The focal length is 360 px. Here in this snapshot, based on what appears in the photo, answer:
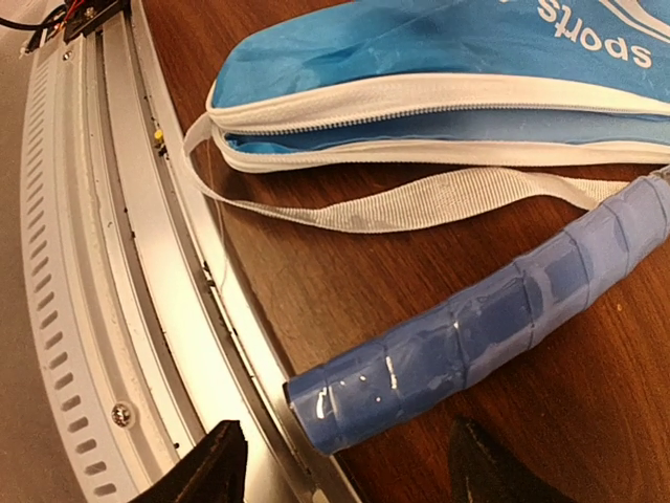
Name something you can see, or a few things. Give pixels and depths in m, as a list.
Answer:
- white strap [419, 204]: 0.127 m
- handle [419, 362]: 0.092 m
- curved metal rail [95, 315]: 0.136 m

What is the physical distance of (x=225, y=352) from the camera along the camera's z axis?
0.126 meters

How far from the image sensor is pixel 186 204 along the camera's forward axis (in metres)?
0.146

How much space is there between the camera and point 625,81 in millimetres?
114

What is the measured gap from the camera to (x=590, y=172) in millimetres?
123

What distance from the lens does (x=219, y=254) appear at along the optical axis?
13.8 centimetres

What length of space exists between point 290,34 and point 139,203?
4.07 inches

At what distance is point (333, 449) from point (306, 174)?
10.1 centimetres

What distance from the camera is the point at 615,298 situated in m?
0.109

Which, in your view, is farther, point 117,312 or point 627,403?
point 117,312

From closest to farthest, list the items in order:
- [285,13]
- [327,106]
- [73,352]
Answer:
[327,106], [73,352], [285,13]

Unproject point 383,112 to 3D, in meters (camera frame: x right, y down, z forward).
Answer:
(0.015, -0.046, 0.113)

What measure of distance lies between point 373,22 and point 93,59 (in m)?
0.221

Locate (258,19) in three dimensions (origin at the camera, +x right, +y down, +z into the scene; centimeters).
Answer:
(-4.9, -13.6, 17.7)

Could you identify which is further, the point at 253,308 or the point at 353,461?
the point at 253,308

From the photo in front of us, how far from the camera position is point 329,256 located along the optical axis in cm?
13.0

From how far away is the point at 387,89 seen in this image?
112mm

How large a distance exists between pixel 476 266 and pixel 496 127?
0.169 ft
